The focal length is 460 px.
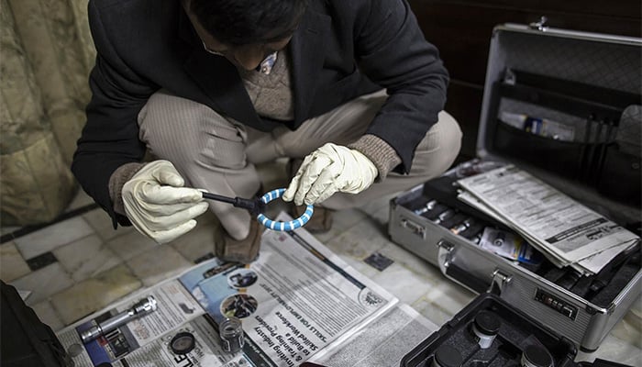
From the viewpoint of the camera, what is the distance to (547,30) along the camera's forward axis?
36.9 inches

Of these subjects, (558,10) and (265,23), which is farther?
(558,10)

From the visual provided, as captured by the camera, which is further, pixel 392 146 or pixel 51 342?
pixel 392 146

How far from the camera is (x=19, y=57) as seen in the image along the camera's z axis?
1003 millimetres

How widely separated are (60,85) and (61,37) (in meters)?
0.12

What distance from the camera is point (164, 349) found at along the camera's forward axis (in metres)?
0.76

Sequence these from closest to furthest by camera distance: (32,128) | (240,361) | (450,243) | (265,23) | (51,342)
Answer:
1. (265,23)
2. (51,342)
3. (240,361)
4. (450,243)
5. (32,128)

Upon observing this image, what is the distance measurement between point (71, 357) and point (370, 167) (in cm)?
58

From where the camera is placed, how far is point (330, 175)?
0.69 metres

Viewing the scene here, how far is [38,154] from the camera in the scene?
1097 millimetres

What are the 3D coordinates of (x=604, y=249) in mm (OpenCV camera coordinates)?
(510, 118, 824)

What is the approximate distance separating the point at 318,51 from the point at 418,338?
0.51 metres

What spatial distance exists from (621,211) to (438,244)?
42 cm

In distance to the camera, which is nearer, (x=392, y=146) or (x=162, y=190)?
(x=162, y=190)

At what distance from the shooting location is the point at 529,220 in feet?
2.96

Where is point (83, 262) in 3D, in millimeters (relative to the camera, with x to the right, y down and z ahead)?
(-519, 173, 1002)

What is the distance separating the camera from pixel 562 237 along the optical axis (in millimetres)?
861

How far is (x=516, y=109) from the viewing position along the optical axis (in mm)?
1115

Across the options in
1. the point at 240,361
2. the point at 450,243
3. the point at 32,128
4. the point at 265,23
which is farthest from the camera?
the point at 32,128

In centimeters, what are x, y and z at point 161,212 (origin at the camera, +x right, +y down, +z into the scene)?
(-24, 4, 69)

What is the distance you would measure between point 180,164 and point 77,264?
365mm

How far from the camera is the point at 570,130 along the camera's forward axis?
1.03 metres

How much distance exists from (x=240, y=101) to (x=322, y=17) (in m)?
0.20
